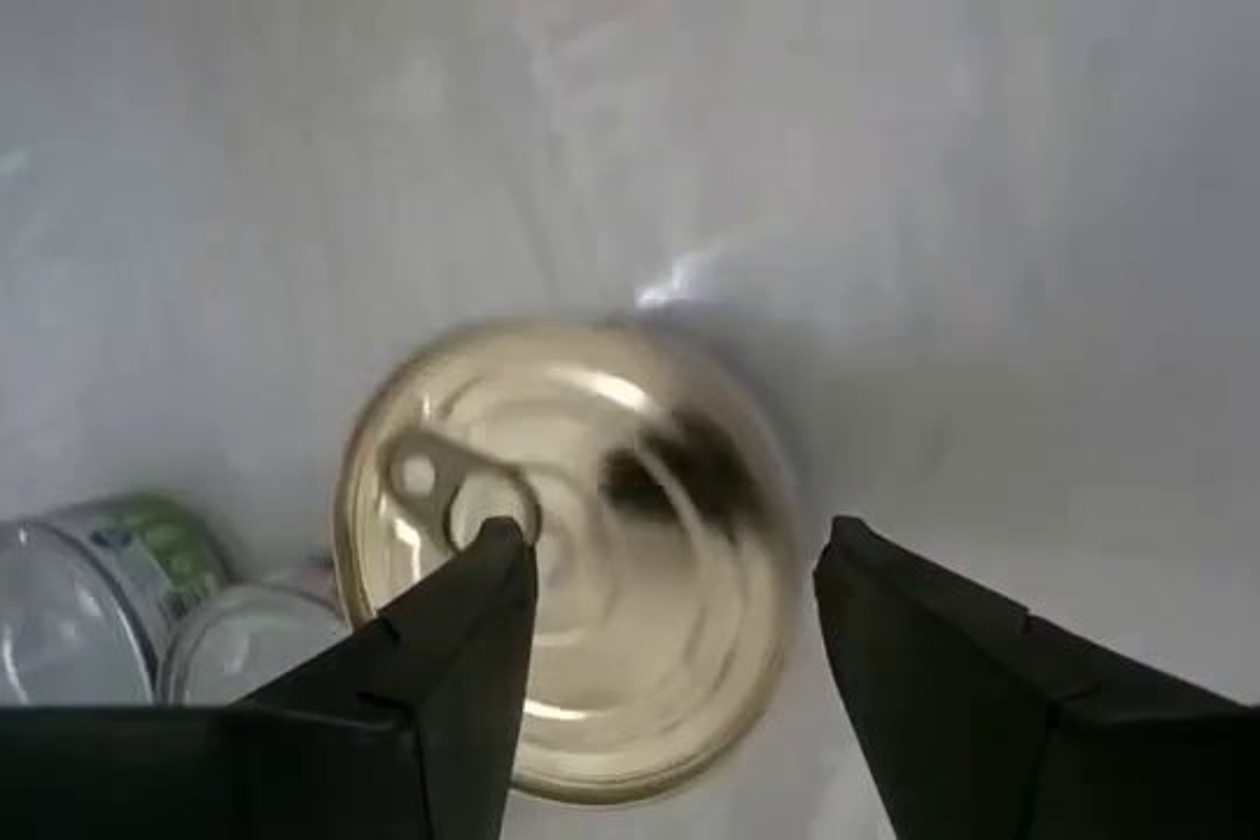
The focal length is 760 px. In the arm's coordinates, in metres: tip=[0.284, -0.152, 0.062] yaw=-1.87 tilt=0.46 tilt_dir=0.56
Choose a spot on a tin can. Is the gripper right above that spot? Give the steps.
Tin can: at (75, 584)
Spot straight below the gripper: (724, 520)
Offset right in the image ≈ -0.173 m
Offset up in the image ≈ -0.027 m
Image right, in the arm's axes = (cos(yaw), sin(yaw)) = (cos(-1.87), sin(-1.87)) = (-0.295, -0.956)
Image up, in the arm's axes = (-sin(yaw), cos(yaw)) = (0.956, -0.295)
Move = offset right × image right + offset up × image up = -0.173 × (-0.295, -0.956) + (-0.027) × (0.956, -0.295) = (0.025, 0.173) m
New position = tip + move = (0.284, -0.152) + (0.025, 0.173) = (0.309, 0.021) m
Length of the move = √(0.025² + 0.173²) = 0.175 m
Lined up (within 0.02 m)? 0.175 ≥ 0.02, so no
